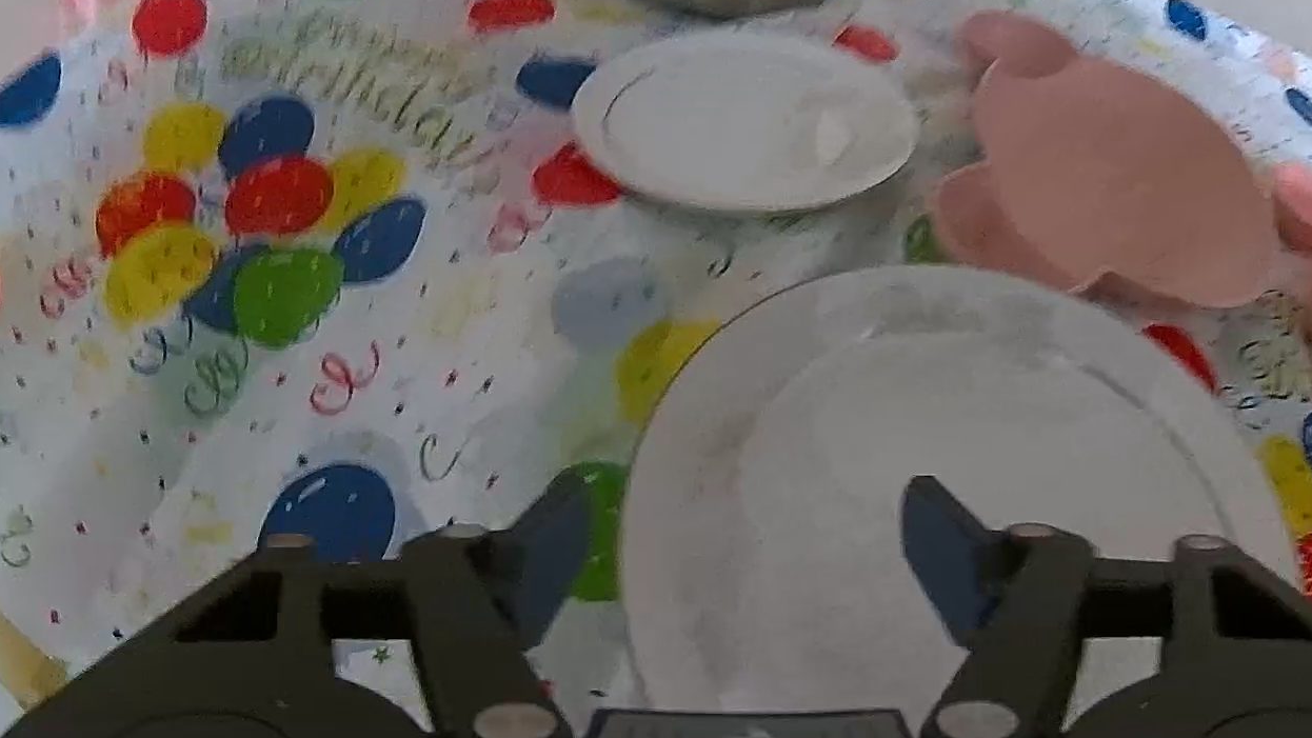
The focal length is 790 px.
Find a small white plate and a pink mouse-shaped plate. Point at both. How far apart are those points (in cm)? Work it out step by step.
Small white plate: pixel (717, 117), depth ≈ 36.0 cm
Pink mouse-shaped plate: pixel (1115, 174), depth ≈ 38.0 cm
Offset across the image ≈ 20.9 cm
Depth offset = 38.0 - 36.0 = 2.0 cm
Total distance = √(offset across the image² + depth offset²) = √(20.9² + 2.0²) = 21.0 cm
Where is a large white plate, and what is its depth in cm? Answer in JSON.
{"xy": [770, 587], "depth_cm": 21.2}
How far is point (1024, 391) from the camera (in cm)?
27.3
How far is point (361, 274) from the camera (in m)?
0.275
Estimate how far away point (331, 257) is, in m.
0.279
